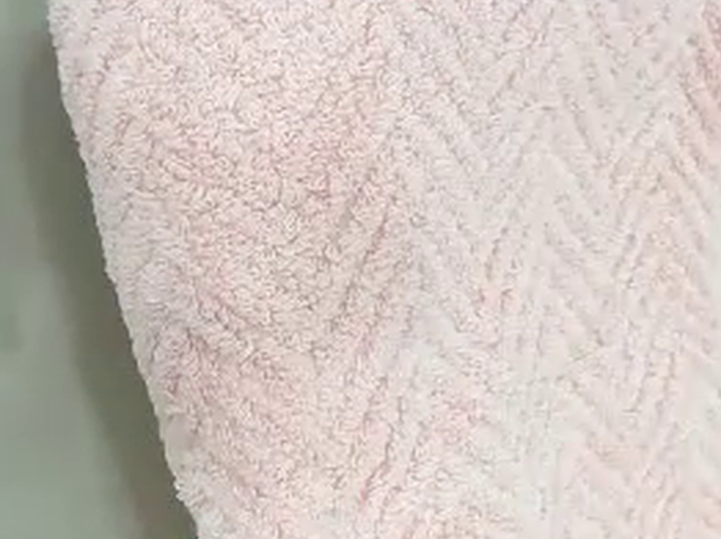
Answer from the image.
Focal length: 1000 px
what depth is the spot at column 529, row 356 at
8.8 in
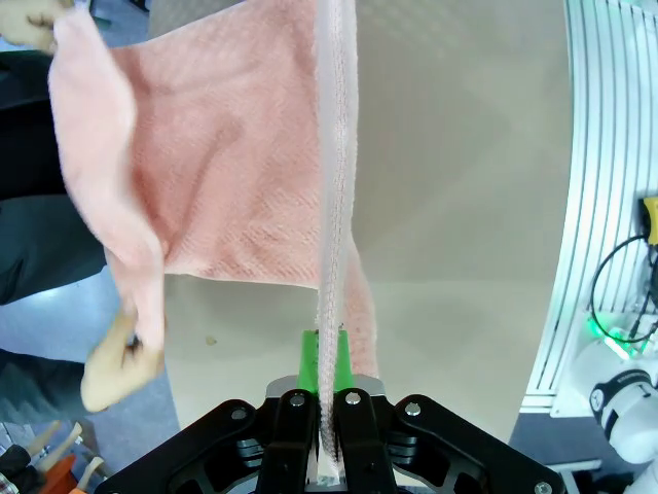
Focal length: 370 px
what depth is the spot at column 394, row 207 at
17.9 in
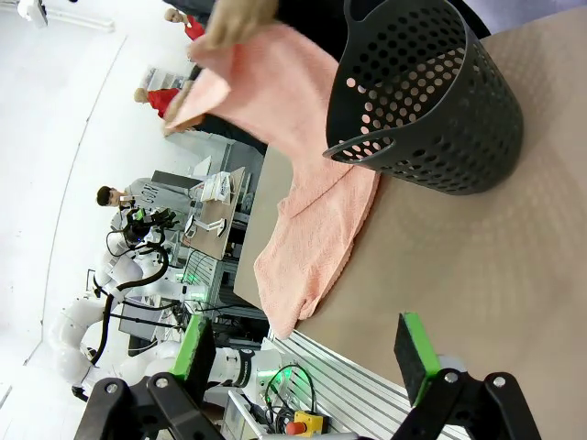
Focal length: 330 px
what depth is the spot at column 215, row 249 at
82.8 in
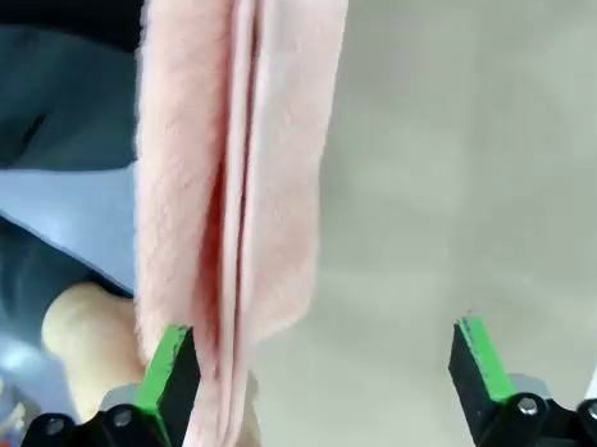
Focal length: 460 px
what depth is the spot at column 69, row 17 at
15.1 in
